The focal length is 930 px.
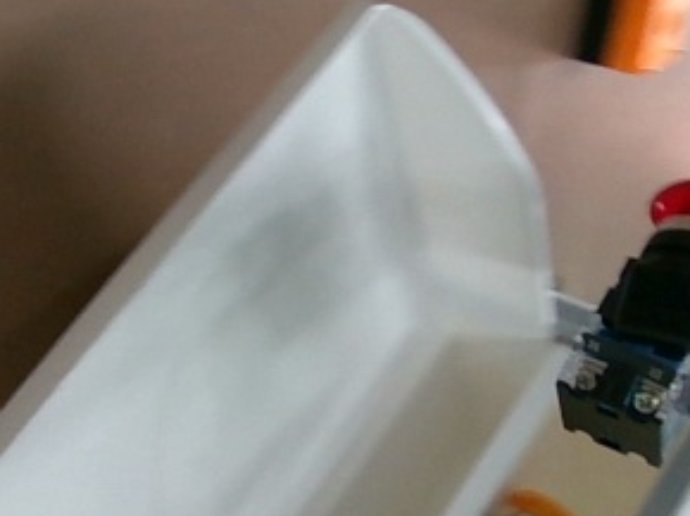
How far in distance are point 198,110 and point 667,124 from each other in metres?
0.904

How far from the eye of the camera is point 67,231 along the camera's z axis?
1.472ft

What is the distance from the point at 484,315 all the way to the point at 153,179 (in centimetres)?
18.4

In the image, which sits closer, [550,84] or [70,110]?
[70,110]

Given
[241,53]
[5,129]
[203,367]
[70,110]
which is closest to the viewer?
[203,367]

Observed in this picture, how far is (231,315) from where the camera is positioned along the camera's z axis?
1.227 feet

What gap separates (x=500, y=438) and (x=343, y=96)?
0.162 metres

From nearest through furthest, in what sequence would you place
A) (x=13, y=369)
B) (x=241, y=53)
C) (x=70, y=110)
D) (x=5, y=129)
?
(x=5, y=129) < (x=70, y=110) < (x=13, y=369) < (x=241, y=53)

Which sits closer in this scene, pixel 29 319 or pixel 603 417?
pixel 603 417

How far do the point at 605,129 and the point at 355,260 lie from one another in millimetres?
713

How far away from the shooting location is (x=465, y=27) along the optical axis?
0.713 metres

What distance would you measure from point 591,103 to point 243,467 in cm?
70.2

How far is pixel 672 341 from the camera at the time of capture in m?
0.368

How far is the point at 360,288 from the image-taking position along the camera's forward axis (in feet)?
1.449

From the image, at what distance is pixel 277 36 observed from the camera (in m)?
0.532

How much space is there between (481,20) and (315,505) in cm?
43.2

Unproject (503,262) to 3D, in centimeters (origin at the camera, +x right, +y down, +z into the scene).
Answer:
(7.1, 0.3, 44.4)

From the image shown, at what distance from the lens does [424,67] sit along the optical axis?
0.382 meters

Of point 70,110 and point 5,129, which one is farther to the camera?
point 70,110

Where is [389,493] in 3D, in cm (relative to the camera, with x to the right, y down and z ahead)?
(1.9, 10.9, 42.7)

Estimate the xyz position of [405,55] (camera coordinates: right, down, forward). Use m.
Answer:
(0.022, -0.079, 0.378)

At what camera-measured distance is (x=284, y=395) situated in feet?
1.368

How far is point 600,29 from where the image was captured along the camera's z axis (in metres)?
0.867
